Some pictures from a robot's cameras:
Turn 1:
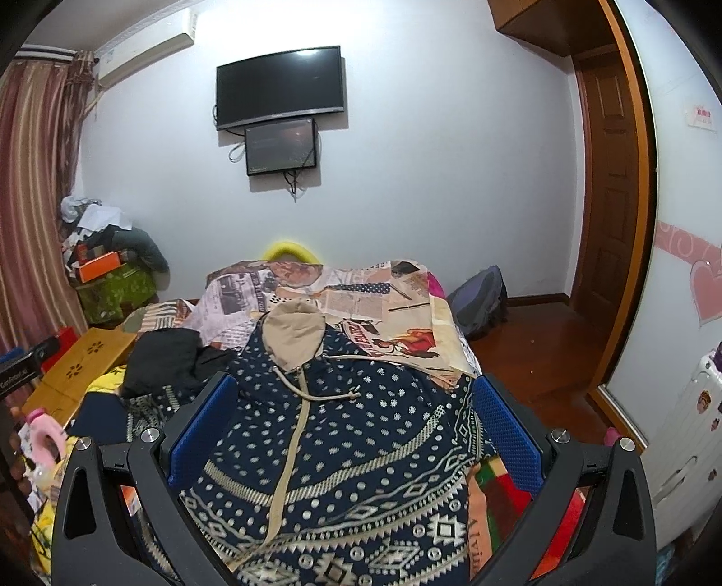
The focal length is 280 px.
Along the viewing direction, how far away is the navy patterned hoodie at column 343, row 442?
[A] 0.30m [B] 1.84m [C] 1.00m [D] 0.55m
[A] 0.30m
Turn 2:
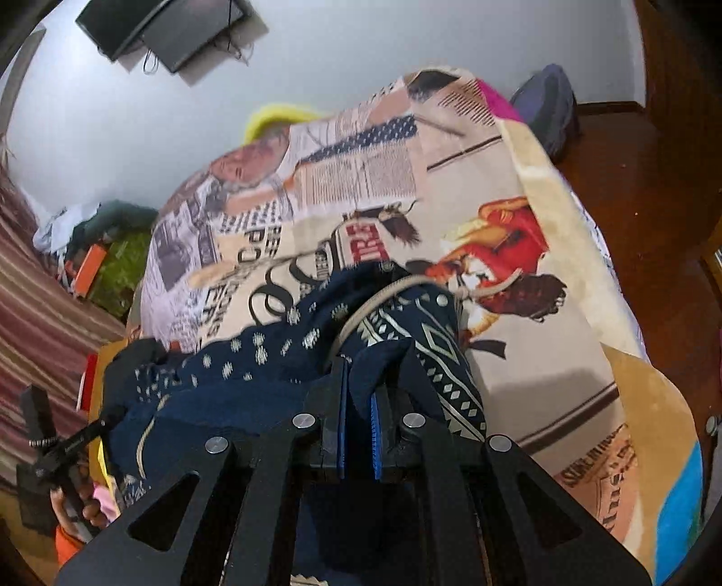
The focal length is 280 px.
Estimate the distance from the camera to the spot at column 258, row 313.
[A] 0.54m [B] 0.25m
[B] 0.25m
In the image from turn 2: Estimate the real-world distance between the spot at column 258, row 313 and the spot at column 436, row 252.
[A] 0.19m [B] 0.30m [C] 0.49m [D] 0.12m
[A] 0.19m
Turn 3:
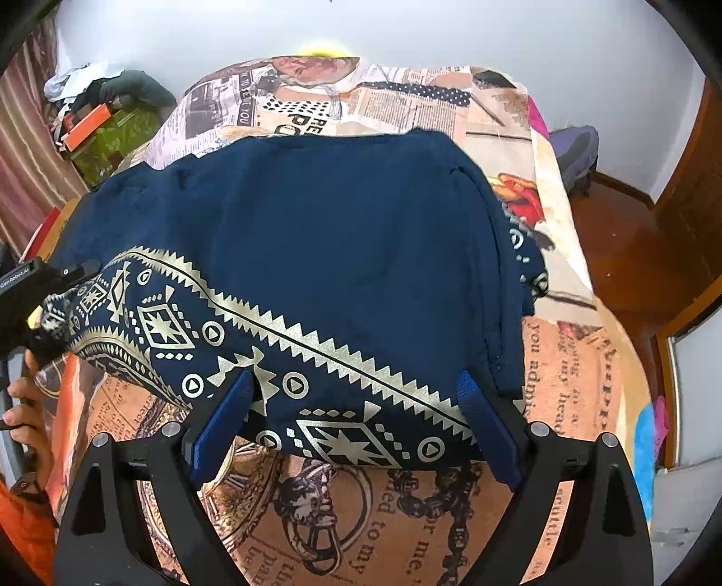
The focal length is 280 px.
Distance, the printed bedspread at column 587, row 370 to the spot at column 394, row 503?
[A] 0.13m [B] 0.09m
[A] 0.13m
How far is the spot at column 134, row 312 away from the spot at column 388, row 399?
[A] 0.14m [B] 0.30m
[A] 0.14m
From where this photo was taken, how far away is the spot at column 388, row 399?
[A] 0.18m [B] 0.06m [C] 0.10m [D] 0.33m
[C] 0.10m
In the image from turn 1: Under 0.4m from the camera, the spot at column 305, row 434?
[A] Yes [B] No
[A] Yes
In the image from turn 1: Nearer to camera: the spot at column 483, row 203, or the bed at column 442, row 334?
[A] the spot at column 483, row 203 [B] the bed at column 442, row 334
[B] the bed at column 442, row 334
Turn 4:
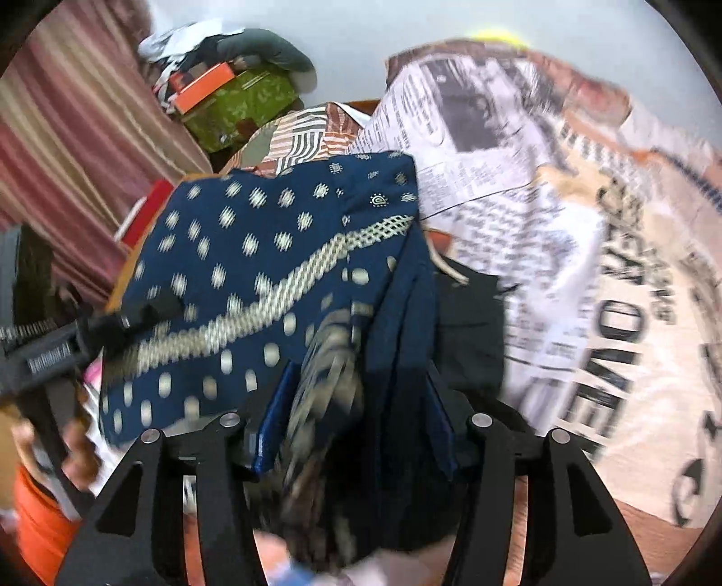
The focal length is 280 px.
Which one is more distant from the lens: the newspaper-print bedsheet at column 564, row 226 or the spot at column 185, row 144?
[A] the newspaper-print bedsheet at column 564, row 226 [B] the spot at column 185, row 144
[B] the spot at column 185, row 144
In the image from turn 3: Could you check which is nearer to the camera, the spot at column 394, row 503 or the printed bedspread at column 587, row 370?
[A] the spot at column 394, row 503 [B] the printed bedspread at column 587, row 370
[A] the spot at column 394, row 503
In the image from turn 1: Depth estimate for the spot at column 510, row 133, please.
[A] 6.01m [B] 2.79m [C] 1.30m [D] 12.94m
[C] 1.30m
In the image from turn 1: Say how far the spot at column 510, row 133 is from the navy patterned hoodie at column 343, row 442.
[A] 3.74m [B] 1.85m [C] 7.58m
[B] 1.85m
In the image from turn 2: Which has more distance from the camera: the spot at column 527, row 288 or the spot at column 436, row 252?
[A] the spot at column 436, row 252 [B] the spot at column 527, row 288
[A] the spot at column 436, row 252
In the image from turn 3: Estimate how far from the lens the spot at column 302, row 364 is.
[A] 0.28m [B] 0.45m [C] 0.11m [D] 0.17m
[C] 0.11m
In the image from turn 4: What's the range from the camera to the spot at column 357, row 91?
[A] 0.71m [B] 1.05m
[B] 1.05m
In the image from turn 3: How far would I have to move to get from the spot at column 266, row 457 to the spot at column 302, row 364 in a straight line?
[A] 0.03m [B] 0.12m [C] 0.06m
[C] 0.06m
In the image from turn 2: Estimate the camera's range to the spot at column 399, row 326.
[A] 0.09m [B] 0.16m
[B] 0.16m
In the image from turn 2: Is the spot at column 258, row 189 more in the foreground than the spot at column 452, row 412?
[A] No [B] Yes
[A] No
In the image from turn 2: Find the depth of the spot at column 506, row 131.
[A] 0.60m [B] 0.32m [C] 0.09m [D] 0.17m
[B] 0.32m
